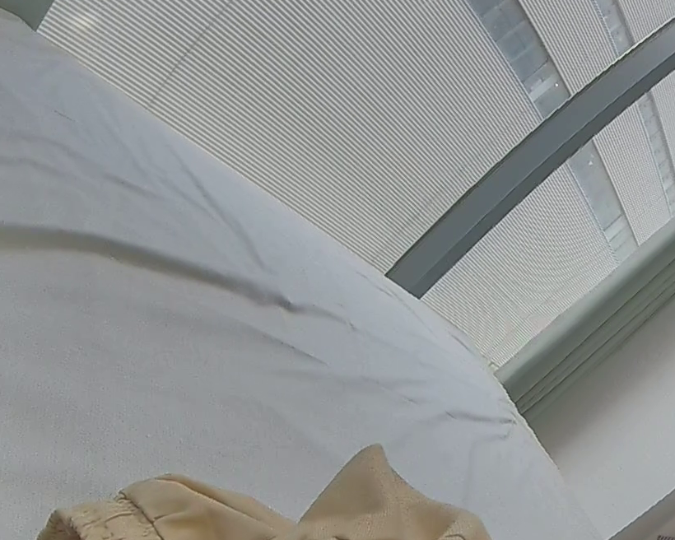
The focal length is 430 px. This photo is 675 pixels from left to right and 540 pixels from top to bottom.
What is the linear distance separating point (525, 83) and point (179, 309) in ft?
4.408

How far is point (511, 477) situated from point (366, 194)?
99.8cm

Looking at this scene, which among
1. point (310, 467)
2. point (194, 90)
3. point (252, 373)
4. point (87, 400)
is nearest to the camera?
point (87, 400)

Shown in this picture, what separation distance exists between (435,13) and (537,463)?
132.5cm

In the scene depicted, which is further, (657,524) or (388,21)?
(657,524)

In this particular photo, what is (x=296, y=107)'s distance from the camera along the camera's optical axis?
1.265 meters

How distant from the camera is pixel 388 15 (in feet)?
3.869

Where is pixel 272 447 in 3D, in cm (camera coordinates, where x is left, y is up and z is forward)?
(7.4, -17.7, 42.7)

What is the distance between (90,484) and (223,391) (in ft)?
0.618

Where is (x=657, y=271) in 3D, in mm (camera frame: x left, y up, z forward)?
(-1427, 77, 1618)

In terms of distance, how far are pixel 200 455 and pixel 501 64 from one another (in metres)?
1.408

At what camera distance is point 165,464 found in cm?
32.9

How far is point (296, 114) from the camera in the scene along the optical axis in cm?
127.5

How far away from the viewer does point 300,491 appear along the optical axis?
39.5 centimetres

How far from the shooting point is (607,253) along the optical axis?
5.578ft

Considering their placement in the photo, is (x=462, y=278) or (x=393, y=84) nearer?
(x=393, y=84)

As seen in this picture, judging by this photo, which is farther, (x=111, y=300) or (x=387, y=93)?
(x=387, y=93)

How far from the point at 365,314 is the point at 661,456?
62.28 inches

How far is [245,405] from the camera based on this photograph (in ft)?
1.492

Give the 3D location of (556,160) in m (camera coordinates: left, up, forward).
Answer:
(-0.722, 0.415, 1.375)

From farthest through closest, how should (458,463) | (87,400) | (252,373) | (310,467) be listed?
(458,463), (252,373), (310,467), (87,400)

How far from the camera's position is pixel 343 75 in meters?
1.246

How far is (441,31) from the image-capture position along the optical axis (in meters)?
1.228
